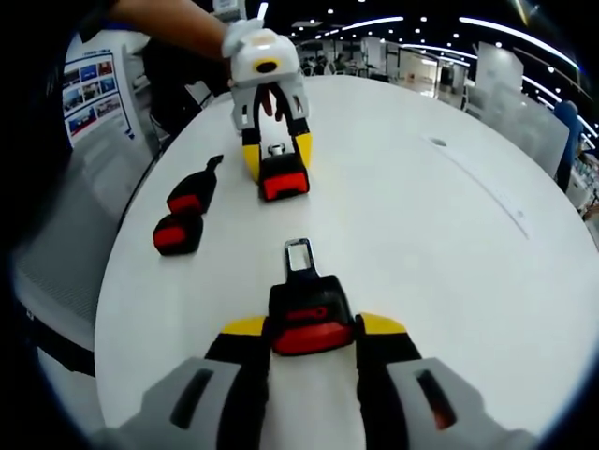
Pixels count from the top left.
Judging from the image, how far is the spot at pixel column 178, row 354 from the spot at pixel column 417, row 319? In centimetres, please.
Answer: Around 18.4 centimetres.
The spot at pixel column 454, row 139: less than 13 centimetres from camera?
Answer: Nope
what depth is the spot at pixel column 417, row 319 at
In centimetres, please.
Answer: The depth is 11.6 centimetres.
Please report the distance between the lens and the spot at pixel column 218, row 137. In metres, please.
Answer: Depth: 0.387 metres.
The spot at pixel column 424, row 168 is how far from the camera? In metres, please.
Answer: 0.240 metres from the camera.
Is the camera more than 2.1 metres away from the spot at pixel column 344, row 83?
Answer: Nope
